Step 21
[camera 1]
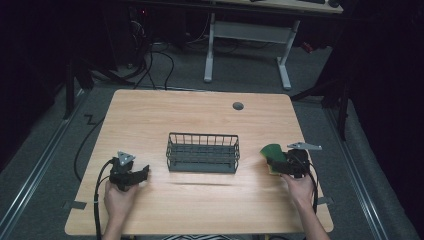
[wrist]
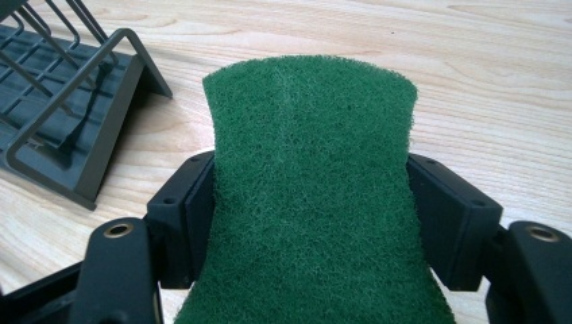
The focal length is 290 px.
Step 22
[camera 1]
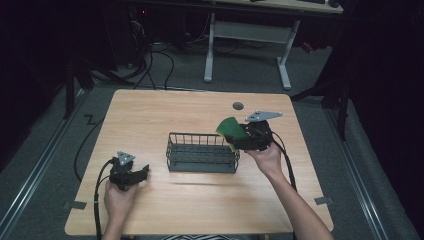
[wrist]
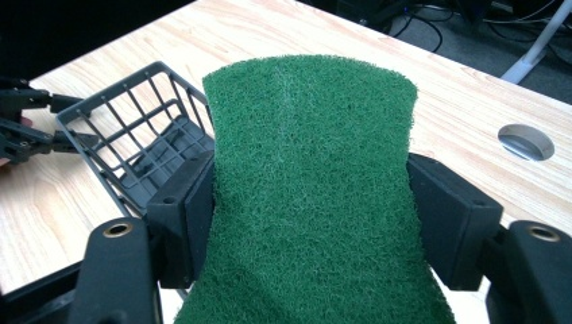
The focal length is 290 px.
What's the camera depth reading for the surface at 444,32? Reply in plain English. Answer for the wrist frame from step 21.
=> Seen from the camera, the surface at 444,32 lies at a depth of 21.3 cm.
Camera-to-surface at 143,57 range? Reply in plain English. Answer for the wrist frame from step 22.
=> Measured from the camera, the surface at 143,57 is 43.1 cm away.
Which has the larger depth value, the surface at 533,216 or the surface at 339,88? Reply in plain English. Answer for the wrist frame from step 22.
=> When the surface at 533,216 and the surface at 339,88 are compared by camera distance, the farther is the surface at 533,216.
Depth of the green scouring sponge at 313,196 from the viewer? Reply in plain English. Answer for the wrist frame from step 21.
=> Along the camera's viewing axis, the green scouring sponge at 313,196 is 8.0 cm out.
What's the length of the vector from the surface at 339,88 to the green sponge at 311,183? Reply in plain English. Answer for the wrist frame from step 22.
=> The distance separating the surface at 339,88 and the green sponge at 311,183 is roughly 2.8 cm.
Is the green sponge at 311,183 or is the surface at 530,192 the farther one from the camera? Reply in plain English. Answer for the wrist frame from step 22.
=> Given the green sponge at 311,183 and the surface at 530,192, the farther one from the lens is the surface at 530,192.
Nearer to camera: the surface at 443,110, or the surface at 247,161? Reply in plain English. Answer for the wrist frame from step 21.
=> Weighing the surface at 443,110 against the surface at 247,161 for camera distance, the nearer is the surface at 247,161.
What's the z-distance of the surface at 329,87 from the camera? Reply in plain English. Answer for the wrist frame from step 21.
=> The surface at 329,87 lies at roughly 8.6 cm from the camera.
